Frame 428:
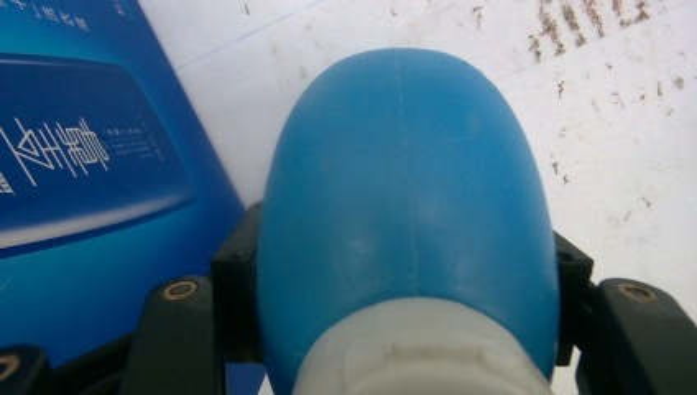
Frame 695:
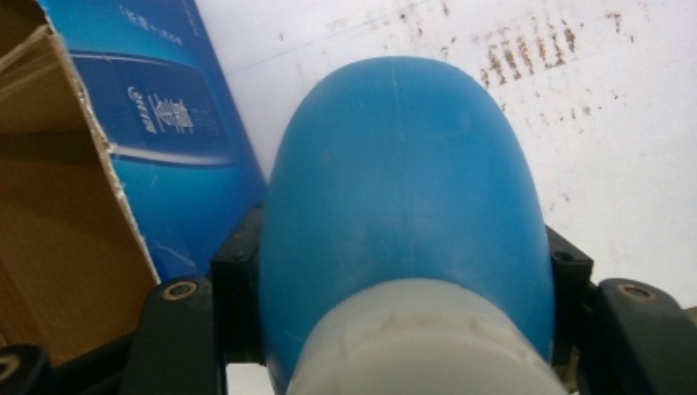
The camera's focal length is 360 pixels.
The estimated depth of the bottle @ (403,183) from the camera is 71 mm.
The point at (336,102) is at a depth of 82 mm.
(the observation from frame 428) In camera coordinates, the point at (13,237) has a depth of 89 mm.
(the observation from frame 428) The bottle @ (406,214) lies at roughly 67 mm from the camera.
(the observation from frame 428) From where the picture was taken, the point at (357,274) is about 64 mm away.
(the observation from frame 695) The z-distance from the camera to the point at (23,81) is 147 mm.
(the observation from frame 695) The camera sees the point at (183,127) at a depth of 194 mm.
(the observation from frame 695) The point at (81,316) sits 201 mm from the camera.
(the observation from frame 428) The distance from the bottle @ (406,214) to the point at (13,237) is 98 mm.
